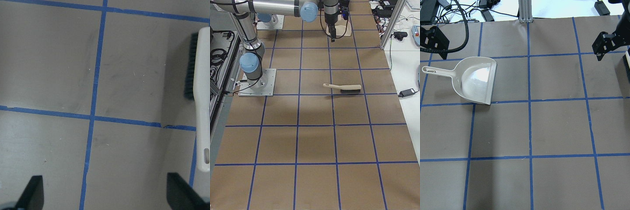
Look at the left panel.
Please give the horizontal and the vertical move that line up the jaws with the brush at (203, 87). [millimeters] Translate 211 mm right and 68 mm up.
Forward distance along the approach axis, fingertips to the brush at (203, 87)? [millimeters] Around 247 mm forward.
